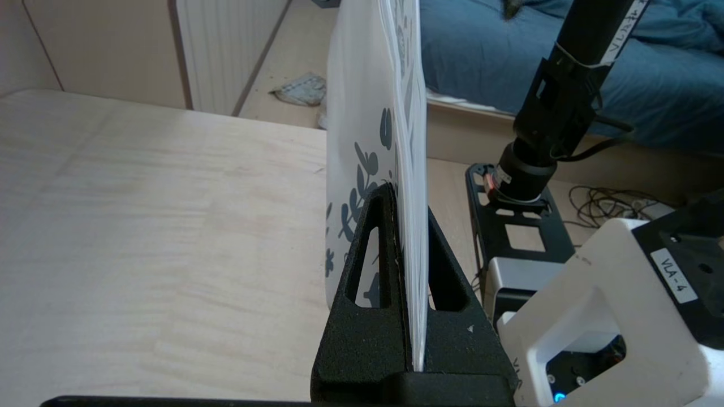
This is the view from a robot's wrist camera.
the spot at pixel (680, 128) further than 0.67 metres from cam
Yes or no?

Yes

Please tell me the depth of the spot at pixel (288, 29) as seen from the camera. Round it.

Approx. 2.1 metres

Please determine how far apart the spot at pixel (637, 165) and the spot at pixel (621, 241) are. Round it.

Approx. 1.6 metres

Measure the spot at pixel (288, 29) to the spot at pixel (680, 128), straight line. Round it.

Approx. 1.9 metres

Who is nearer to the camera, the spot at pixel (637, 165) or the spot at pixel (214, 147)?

The spot at pixel (214, 147)

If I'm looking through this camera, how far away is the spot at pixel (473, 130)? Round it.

Approx. 1.4 metres

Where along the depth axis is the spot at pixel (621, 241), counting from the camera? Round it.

Approx. 0.3 metres

